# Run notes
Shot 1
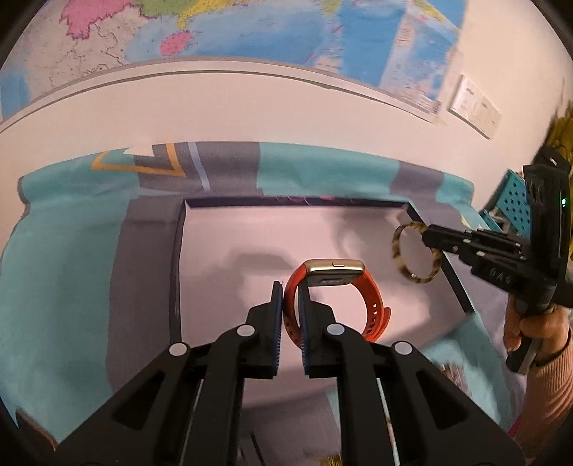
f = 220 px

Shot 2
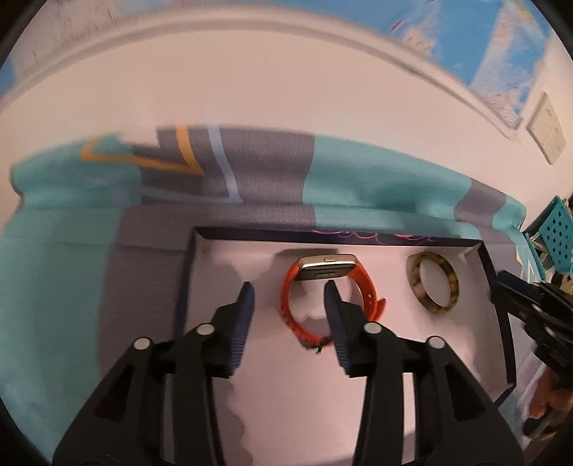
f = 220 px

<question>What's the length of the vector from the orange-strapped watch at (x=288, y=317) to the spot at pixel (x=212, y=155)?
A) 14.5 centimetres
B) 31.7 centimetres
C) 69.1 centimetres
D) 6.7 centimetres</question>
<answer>A) 14.5 centimetres</answer>
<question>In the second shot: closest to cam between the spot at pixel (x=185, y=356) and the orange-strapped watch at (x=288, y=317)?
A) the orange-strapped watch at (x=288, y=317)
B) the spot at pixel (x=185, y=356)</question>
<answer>B) the spot at pixel (x=185, y=356)</answer>
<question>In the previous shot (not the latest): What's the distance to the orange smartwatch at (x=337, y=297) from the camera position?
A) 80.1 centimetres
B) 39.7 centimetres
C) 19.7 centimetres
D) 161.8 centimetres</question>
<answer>C) 19.7 centimetres</answer>
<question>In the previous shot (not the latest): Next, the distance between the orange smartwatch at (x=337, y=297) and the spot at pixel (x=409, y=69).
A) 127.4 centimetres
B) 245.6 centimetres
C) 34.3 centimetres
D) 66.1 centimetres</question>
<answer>C) 34.3 centimetres</answer>
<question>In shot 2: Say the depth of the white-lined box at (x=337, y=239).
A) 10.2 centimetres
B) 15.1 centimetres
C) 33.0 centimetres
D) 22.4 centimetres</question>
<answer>B) 15.1 centimetres</answer>
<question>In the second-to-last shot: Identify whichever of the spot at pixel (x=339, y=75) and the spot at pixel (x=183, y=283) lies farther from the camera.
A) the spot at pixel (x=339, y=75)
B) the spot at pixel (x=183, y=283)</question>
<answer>A) the spot at pixel (x=339, y=75)</answer>
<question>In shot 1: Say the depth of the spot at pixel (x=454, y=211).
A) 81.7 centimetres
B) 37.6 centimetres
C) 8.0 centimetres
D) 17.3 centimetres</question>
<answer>B) 37.6 centimetres</answer>
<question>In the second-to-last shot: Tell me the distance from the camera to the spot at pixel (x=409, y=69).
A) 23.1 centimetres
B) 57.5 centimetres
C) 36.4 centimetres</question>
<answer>A) 23.1 centimetres</answer>
